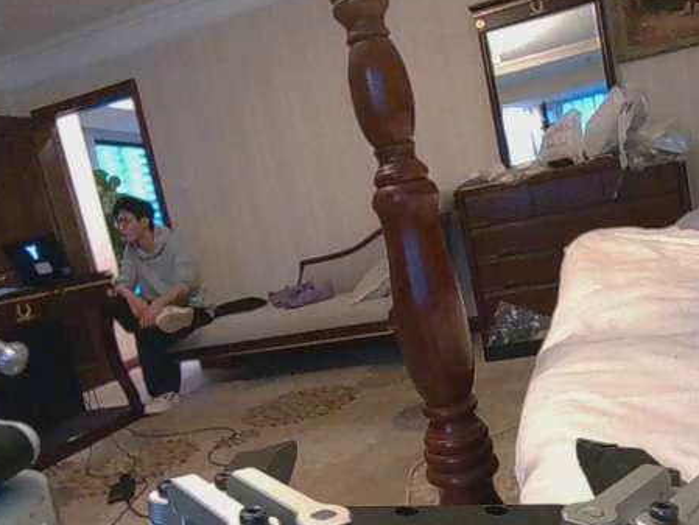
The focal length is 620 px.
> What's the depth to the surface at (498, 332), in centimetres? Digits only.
306
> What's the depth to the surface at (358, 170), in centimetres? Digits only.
383
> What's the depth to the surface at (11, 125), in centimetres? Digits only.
436
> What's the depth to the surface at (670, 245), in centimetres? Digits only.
125
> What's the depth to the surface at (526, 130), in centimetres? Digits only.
342
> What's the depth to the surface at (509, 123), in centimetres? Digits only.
346
